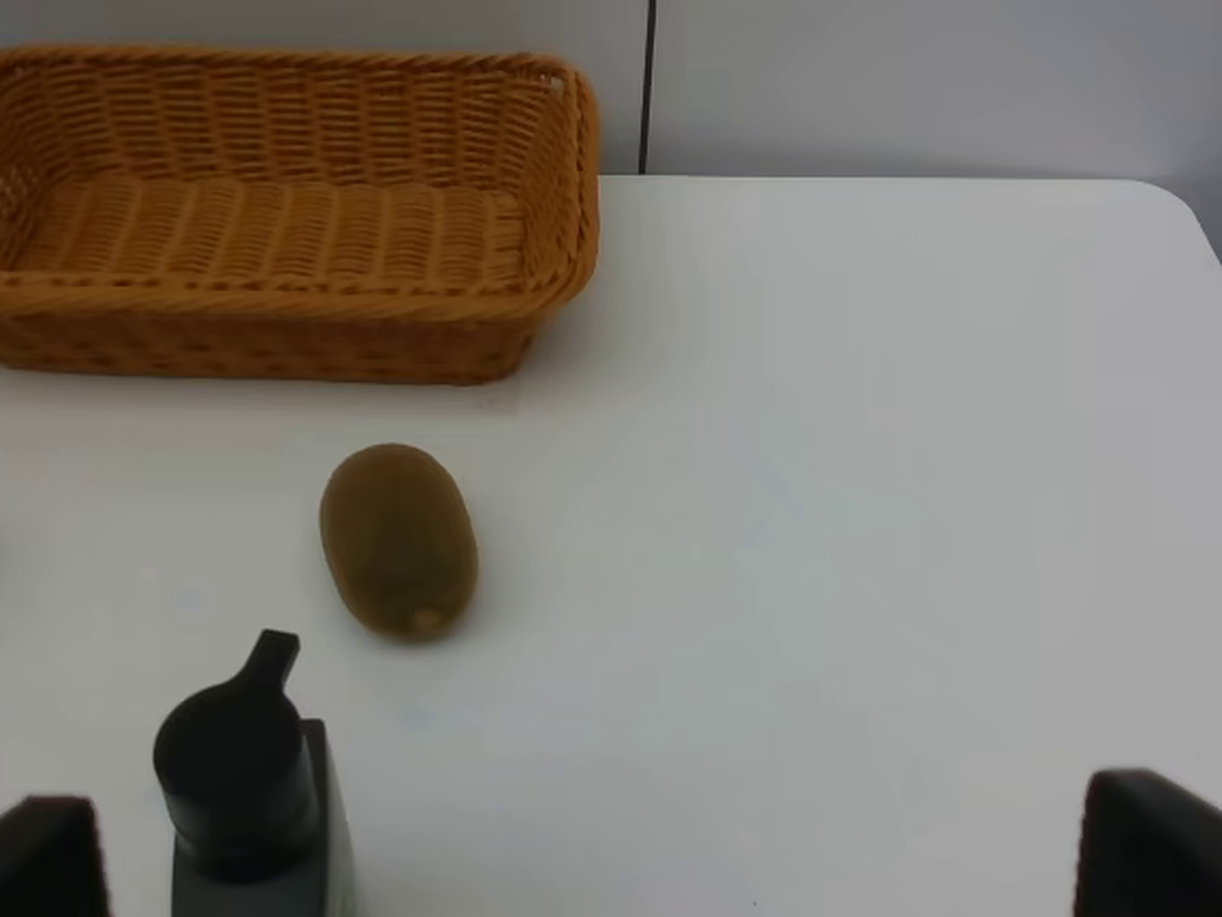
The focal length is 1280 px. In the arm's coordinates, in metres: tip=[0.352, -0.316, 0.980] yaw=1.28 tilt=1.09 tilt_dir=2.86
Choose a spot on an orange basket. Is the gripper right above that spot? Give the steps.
Orange basket: pixel (255, 330)
Spot straight below the gripper: below the picture
Offset right in the picture ≈ -0.126 m
Offset up in the picture ≈ 0.342 m
Picture right, in the arm's axes = (cos(yaw), sin(yaw)) = (cos(1.28), sin(1.28)) = (0.287, 0.958)
Picture up, in the arm's axes = (-sin(yaw), cos(yaw)) = (-0.958, 0.287)
Move = offset right × picture right + offset up × picture up = -0.126 × (0.287, 0.958) + 0.342 × (-0.958, 0.287) = (-0.364, -0.023) m
New position = tip + move = (0.352, -0.316) + (-0.364, -0.023) = (-0.012, -0.339) m
Distance to move = √((-0.364)² + (-0.023)²) = 0.365 m
Lined up (within 0.02 m)? 0.365 ≥ 0.02, so no
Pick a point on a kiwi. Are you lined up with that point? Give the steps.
Kiwi: pixel (398, 541)
Spot straight below the gripper: below the picture
Offset right in the picture ≈ -0.060 m
Offset up in the picture ≈ 0.227 m
Picture right, in the arm's axes = (cos(yaw), sin(yaw)) = (cos(1.28), sin(1.28)) = (0.287, 0.958)
Picture up, in the arm's axes = (-sin(yaw), cos(yaw)) = (-0.958, 0.287)
Move = offset right × picture right + offset up × picture up = -0.060 × (0.287, 0.958) + 0.227 × (-0.958, 0.287) = (-0.235, 0.008) m
New position = tip + move = (0.352, -0.316) + (-0.235, 0.008) = (0.117, -0.308) m
Distance to move = √((-0.235)² + 0.008²) = 0.235 m
Lined up (within 0.02 m)? 0.235 ≥ 0.02, so no
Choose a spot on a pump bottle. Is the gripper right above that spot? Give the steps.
Pump bottle: pixel (257, 858)
Spot straight below the gripper: below the picture
Offset right in the picture ≈ -0.069 m
Offset up in the picture ≈ 0.069 m
Picture right, in the arm's axes = (cos(yaw), sin(yaw)) = (cos(1.28), sin(1.28)) = (0.287, 0.958)
Picture up, in the arm's axes = (-sin(yaw), cos(yaw)) = (-0.958, 0.287)
Move = offset right × picture right + offset up × picture up = -0.069 × (0.287, 0.958) + 0.069 × (-0.958, 0.287) = (-0.086, -0.046) m
New position = tip + move = (0.352, -0.316) + (-0.086, -0.046) = (0.266, -0.362) m
Distance to move = √((-0.086)² + (-0.046)²) = 0.098 m
Lined up (within 0.02 m)? 0.098 ≥ 0.02, so no
